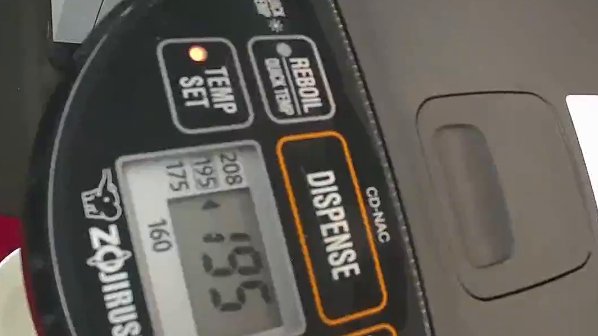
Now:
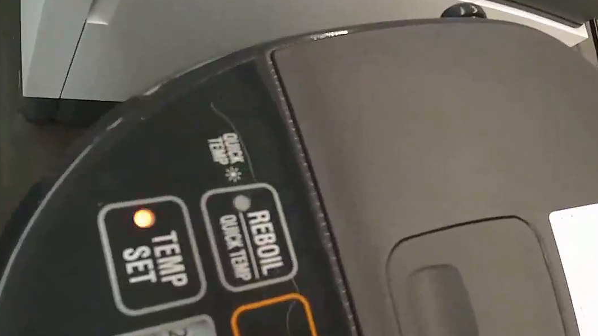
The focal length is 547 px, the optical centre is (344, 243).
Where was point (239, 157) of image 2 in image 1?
[280, 12]
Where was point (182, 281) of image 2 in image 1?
[232, 109]
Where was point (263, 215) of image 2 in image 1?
[303, 62]
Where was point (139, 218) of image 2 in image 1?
[193, 53]
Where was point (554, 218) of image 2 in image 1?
[570, 101]
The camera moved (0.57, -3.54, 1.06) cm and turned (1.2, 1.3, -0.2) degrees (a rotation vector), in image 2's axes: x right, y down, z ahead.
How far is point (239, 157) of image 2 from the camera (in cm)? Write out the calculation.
Same point in image 1: (280, 12)
Lens distortion: small
With the camera's turn undone = (280, 12) rotated by (-1.2, -1.3, 0.2) degrees = (269, 24)
Shift in y = 24 - 157 = -133 px
Pixels from centre = 24 - 243 = -219 px
Depth = (focal length * move down - pixels from centre * move ahead) / shift = (547 * (-3.54) - (-219) * 1.06) / (-133) = (-1936.38 - (-232.14)) / (-133) = -1704.24 / (-133) = 12.8 cm
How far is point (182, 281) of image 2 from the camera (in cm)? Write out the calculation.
Same point in image 1: (232, 109)
Lens distortion: small
With the camera's turn undone = (232, 109) rotated by (-1.2, -1.3, 0.2) degrees = (220, 120)
Shift in y = 120 - 281 = -161 px
Pixels from centre = 120 - 243 = -123 px
Depth = (focal length * move down - pixels from centre * move ahead) / shift = (547 * (-3.54) - (-123) * 1.06) / (-161) = (-1936.38 - (-130.38)) / (-161) = -1806 / (-161) = 11.2 cm
